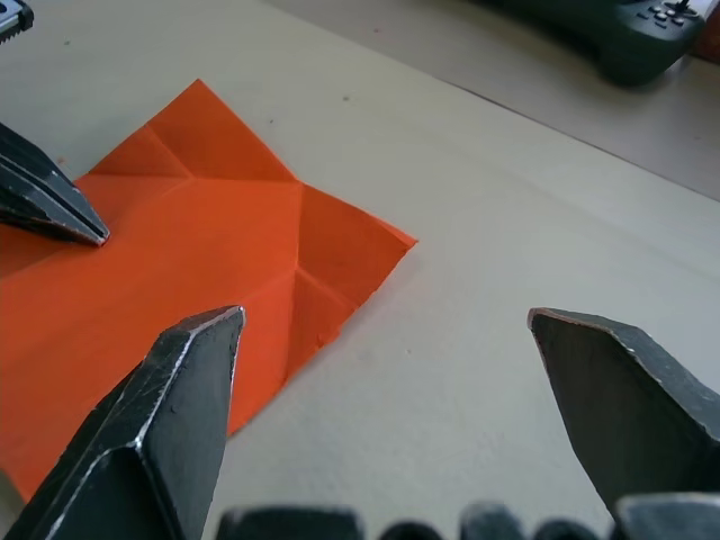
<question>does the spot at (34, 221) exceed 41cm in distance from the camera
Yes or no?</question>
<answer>no</answer>
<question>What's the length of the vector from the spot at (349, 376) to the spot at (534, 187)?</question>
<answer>13.5cm</answer>
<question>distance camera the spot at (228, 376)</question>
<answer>9.3cm</answer>
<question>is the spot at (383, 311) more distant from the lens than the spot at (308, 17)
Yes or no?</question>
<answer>no</answer>
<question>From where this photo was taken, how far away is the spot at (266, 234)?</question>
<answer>18.9cm</answer>
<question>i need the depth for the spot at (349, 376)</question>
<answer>15.3cm</answer>
